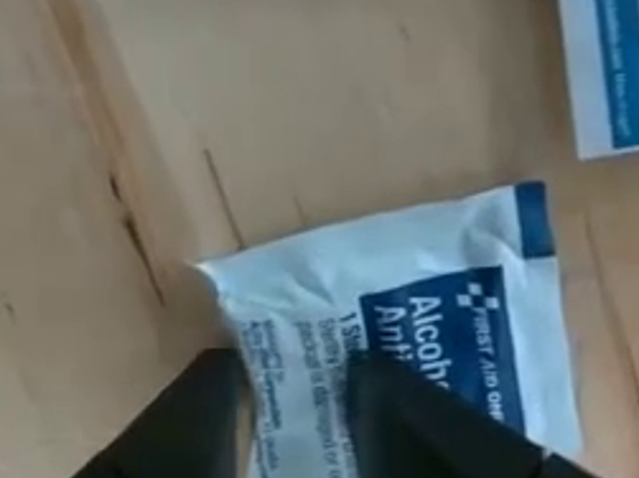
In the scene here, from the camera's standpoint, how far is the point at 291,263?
8.9 cm

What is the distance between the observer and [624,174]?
8.2 cm

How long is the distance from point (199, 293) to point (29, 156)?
0.023 m

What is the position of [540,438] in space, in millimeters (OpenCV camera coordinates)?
(24, 22, 92)

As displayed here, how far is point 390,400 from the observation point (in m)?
0.091

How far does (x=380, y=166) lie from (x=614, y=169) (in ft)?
0.073

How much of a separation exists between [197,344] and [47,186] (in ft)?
0.078

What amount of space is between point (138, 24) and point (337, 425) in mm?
51

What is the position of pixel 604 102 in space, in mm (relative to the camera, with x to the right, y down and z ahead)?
(27, -13, 81)

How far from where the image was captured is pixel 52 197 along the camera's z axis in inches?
3.40

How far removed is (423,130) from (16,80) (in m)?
0.042

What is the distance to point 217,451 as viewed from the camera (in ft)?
0.250

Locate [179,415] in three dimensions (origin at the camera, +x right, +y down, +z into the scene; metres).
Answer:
(-0.014, 0.018, 0.083)

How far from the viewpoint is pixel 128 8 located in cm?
8.1

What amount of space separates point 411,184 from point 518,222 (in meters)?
0.011

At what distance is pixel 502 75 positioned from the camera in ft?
0.276

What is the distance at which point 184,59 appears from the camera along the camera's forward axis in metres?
0.083

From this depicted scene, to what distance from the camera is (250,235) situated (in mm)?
88
